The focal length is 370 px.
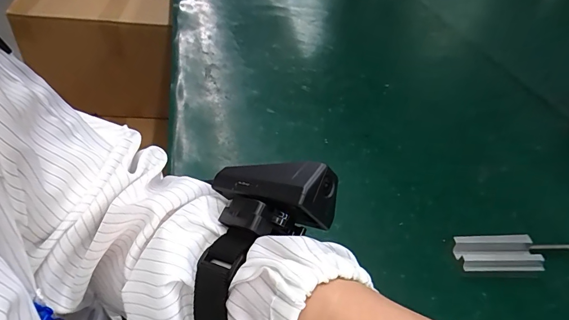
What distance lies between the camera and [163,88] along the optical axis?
3.170 ft

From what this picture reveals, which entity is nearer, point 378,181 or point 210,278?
point 210,278

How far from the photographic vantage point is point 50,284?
0.721ft

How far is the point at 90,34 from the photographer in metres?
0.962

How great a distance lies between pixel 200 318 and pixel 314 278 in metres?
0.069

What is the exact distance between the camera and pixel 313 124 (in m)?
0.509

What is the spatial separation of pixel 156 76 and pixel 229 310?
89.4cm

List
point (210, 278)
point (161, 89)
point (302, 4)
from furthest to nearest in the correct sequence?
point (161, 89) > point (302, 4) > point (210, 278)

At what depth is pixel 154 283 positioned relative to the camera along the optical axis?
18.0 cm

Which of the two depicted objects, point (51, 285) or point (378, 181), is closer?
point (51, 285)

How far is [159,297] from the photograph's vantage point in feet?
0.582

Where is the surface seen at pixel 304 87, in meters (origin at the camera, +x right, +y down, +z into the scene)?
(0.031, -0.114, 0.572)

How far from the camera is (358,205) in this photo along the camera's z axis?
402 mm

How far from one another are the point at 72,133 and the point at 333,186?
164mm

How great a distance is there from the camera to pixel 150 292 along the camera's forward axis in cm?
18.2

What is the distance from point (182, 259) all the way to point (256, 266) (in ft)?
0.147

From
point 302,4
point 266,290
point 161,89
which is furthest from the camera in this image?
point 161,89

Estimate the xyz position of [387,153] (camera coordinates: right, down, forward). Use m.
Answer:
(0.133, -0.008, 0.469)

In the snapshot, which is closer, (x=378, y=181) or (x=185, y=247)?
(x=185, y=247)

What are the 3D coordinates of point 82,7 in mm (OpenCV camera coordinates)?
(-527, -399, 954)

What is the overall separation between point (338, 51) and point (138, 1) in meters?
0.638

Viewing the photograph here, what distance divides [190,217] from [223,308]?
0.171 feet

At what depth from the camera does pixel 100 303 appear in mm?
270
